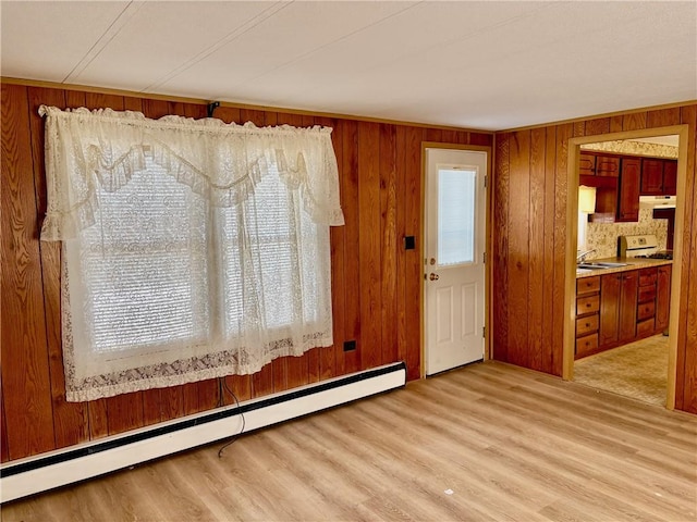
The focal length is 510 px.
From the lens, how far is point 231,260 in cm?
335

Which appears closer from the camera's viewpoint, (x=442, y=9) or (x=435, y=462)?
(x=442, y=9)

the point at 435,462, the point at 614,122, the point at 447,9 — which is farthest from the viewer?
the point at 614,122

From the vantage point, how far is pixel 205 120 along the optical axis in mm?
3201

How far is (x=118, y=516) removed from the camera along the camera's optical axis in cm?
264

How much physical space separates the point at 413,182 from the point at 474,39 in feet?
7.55

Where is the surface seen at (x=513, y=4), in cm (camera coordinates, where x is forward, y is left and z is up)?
(175, -56, 87)

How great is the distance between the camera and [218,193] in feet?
10.7

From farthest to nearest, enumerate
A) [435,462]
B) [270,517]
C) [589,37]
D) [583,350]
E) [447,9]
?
[583,350] → [435,462] → [270,517] → [589,37] → [447,9]

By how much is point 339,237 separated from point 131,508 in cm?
222

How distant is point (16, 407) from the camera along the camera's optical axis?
110 inches

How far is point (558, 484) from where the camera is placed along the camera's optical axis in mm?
2893

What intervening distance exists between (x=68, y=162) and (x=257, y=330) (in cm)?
151

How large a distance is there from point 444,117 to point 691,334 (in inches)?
95.5

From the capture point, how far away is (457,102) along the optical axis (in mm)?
3471

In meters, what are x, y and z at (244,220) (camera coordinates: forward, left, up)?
(3.36, 0.68, 0.27)

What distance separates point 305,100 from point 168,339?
5.74 ft

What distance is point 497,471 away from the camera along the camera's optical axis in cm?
304

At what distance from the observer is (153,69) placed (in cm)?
252

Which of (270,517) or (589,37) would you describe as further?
(270,517)

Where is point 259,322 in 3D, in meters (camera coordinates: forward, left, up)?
(3.46, 0.60, -0.42)

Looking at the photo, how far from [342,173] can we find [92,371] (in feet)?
7.13

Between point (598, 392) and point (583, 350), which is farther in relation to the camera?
point (583, 350)
